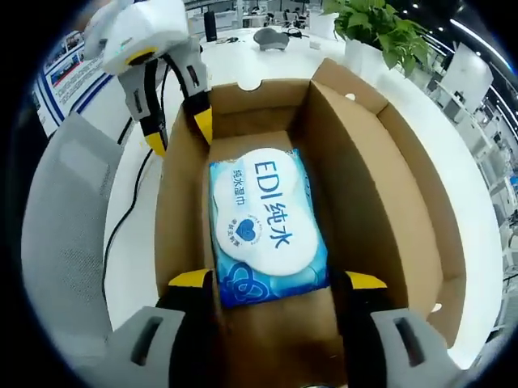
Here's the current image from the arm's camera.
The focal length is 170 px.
A gripper closing on the wipes pack needs an opening of about 3.1 in.
The depth of the wipes pack is 4.5 in.
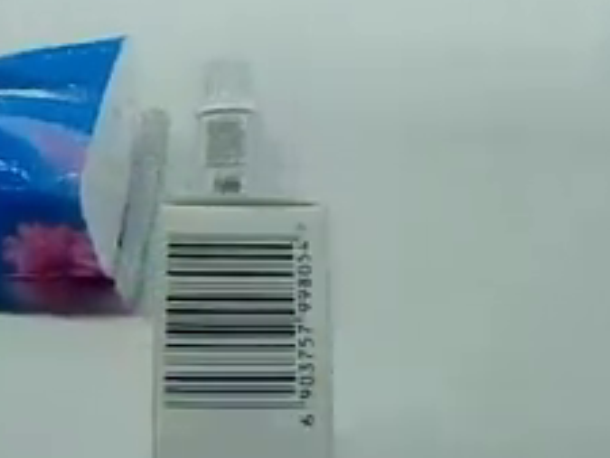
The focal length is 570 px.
A gripper closing on the barcode @ (231,313) needs an opening of about 0.8 in.
The depth of the barcode @ (231,313) is 3.4 in.
